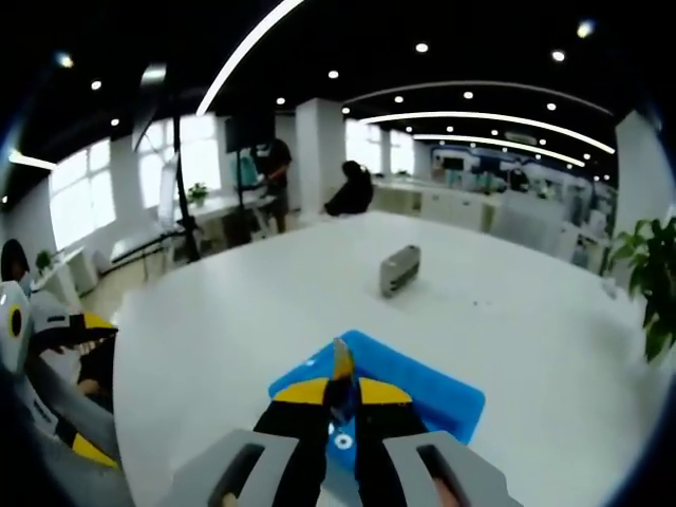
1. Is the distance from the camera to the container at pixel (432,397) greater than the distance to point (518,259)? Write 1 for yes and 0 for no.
0
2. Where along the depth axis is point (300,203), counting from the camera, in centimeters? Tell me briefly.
Point (300,203) has a depth from the camera of 435.9 centimeters.
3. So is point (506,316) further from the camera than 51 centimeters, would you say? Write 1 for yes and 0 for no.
0
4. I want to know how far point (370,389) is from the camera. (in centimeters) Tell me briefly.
The distance from the camera to point (370,389) is 9.2 centimeters.
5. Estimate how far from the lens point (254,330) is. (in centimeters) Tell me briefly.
Seen from the camera, point (254,330) lies at a depth of 33.2 centimeters.
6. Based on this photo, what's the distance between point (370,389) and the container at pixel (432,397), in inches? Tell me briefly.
The vector from point (370,389) to the container at pixel (432,397) has a length of 5.9 inches.
